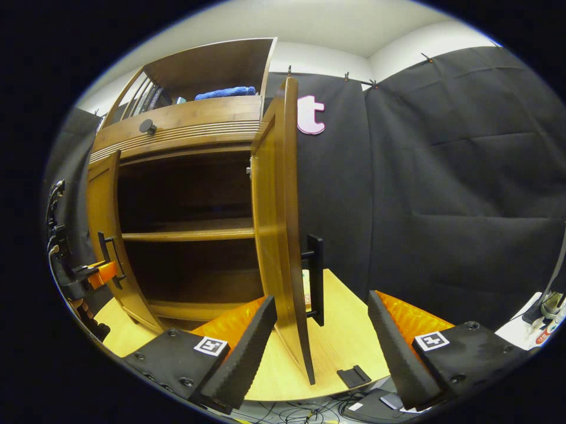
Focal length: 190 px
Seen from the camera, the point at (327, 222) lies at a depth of 108 cm.
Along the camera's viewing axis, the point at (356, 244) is 108 cm out.
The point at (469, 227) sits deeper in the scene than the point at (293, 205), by 33 cm.
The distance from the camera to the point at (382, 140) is 95 cm.
